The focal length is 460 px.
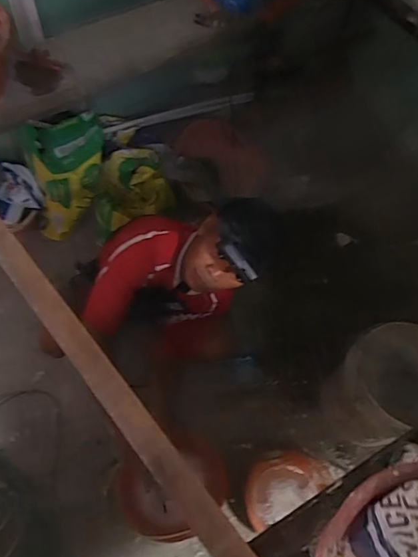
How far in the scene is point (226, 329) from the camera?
4.990ft

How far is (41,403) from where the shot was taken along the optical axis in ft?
4.850

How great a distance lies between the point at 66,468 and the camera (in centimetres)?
142.7

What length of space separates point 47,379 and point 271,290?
846mm

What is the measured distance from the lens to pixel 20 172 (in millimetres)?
1601

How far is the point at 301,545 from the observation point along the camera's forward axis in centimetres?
72.0

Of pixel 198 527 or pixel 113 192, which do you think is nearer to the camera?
pixel 198 527

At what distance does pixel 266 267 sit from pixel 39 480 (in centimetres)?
103.6

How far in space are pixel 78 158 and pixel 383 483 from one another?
136.0cm

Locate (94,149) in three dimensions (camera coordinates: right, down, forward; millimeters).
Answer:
(-405, -457, 1573)

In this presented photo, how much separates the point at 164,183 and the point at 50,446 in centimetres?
99.0

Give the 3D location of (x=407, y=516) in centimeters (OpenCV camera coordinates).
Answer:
(20.2, 24.4, 49.2)

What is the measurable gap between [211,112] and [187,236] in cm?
106.1

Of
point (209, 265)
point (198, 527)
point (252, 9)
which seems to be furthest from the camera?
point (252, 9)

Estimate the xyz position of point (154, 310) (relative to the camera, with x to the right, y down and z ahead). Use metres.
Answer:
(-0.151, 0.085, 1.234)

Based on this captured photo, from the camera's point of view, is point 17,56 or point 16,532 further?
point 16,532

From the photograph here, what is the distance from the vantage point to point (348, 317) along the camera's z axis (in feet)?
5.848

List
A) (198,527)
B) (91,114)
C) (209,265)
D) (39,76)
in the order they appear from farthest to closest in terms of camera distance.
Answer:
(91,114) → (39,76) → (209,265) → (198,527)

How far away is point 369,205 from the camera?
77.28 inches

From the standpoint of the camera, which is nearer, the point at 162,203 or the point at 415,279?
the point at 162,203

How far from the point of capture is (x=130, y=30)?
1.223 meters

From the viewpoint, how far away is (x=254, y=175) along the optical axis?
7.058 feet

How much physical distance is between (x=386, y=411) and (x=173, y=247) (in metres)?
0.715
